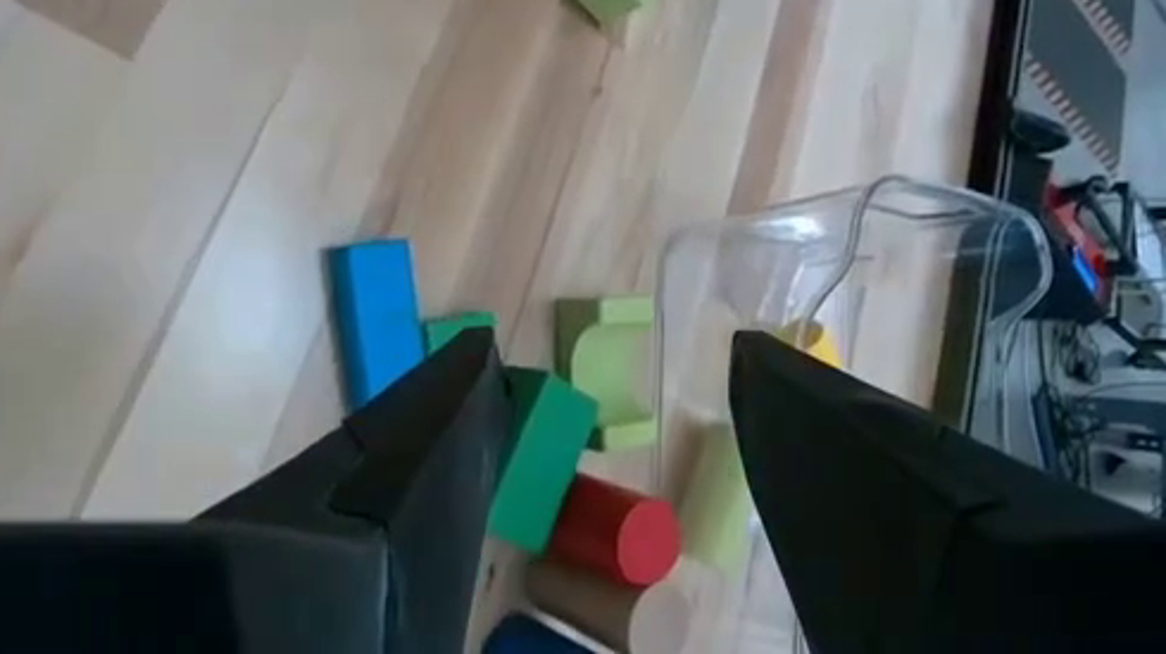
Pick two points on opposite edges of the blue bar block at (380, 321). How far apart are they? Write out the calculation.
Actual span ≈ 2.7 cm
Opposite edges: (336, 328), (416, 316)
Apparent span = √((416 − 336)² + (328 − 316)²) = 81 px
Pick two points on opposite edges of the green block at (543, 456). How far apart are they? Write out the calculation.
Actual span ≈ 6.3 cm
Opposite edges: (531, 550), (554, 376)
Apparent span = √((554 − 531)² + (550 − 376)²) = 176 px
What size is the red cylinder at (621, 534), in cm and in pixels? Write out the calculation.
Actual span ≈ 4.5 cm
Opposite edges: (559, 514), (677, 553)
Apparent span = √((677 − 559)² + (553 − 514)²) = 124 px
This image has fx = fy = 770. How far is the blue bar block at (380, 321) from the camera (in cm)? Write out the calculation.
Distance = focal length × actual span / apparent span = 770 × 2.7 / 81 = 25.7 cm
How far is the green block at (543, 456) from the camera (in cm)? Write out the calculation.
Distance = focal length × actual span / apparent span = 770 × 6.3 / 176 = 27.6 cm
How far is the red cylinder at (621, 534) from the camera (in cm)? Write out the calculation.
Distance = focal length × actual span / apparent span = 770 × 4.5 / 124 = 27.9 cm
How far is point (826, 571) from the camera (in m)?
0.079
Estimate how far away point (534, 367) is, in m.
0.318
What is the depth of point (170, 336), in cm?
23.7
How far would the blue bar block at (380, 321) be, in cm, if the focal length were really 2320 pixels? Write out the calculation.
Distance = focal length × actual span / apparent span = 2320 × 2.7 / 81 = 77.3 cm
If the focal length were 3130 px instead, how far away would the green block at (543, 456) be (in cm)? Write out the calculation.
Distance = focal length × actual span / apparent span = 3130 × 6.3 / 176 = 112.0 cm
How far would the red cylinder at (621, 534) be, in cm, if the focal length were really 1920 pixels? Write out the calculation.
Distance = focal length × actual span / apparent span = 1920 × 4.5 / 124 = 69.7 cm
